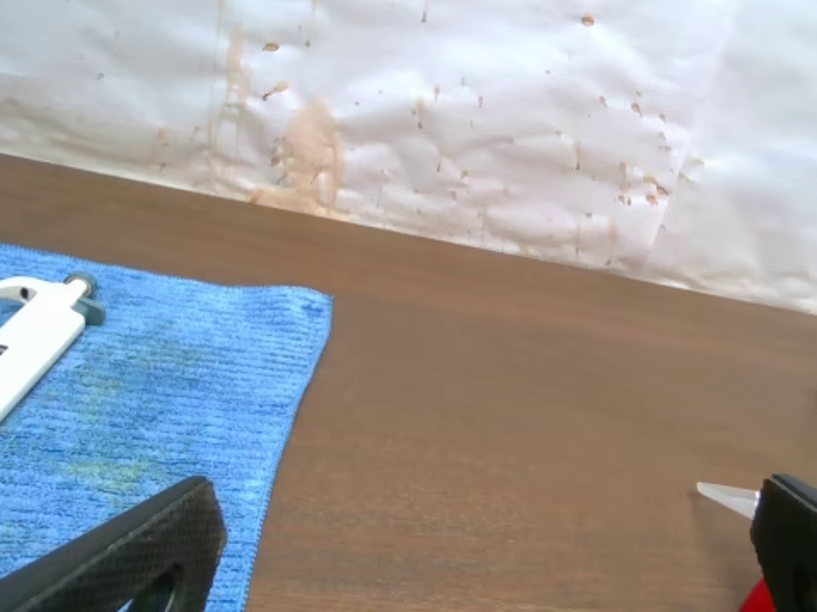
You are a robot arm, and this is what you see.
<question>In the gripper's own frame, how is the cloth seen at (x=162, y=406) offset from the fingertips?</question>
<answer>Left 190 millimeters / down 116 millimeters / forward 173 millimeters.</answer>
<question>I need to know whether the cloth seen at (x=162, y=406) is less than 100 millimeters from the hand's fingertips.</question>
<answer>No.</answer>
